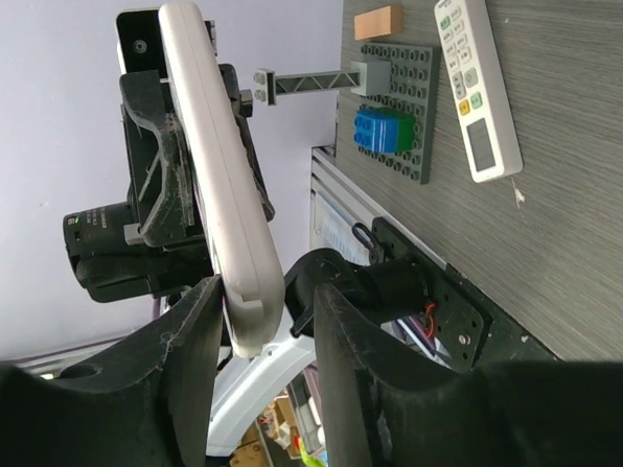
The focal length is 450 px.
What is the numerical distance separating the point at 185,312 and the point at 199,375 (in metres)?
0.015

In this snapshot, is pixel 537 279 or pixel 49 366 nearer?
pixel 537 279

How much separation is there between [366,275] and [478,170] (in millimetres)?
151

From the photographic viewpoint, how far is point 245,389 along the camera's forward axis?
0.455 m

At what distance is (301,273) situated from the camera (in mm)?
443

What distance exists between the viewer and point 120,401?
51 millimetres

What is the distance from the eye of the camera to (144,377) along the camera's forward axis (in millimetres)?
66

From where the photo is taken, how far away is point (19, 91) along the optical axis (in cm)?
52.5

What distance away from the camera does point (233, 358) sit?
0.469 meters

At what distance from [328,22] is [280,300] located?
1.944 ft

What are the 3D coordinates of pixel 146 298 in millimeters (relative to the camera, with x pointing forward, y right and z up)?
(737, -277, -109)

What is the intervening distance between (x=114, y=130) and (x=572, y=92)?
522 mm

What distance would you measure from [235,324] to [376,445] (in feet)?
0.250

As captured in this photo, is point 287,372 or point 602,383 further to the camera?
point 287,372

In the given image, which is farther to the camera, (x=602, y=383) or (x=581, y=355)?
(x=581, y=355)

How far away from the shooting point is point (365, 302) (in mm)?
432

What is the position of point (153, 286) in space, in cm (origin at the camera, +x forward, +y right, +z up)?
(33.5, -12.1, -4.1)

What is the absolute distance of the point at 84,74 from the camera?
0.545m

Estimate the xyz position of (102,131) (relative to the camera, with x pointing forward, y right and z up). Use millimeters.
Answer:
(587, -280, 138)

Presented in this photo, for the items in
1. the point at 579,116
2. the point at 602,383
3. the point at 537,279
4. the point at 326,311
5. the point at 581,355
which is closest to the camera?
the point at 602,383

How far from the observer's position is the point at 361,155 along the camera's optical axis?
1.908 feet

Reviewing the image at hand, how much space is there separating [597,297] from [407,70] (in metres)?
0.256

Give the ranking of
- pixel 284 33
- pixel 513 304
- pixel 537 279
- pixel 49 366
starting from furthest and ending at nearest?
pixel 49 366 → pixel 284 33 → pixel 513 304 → pixel 537 279
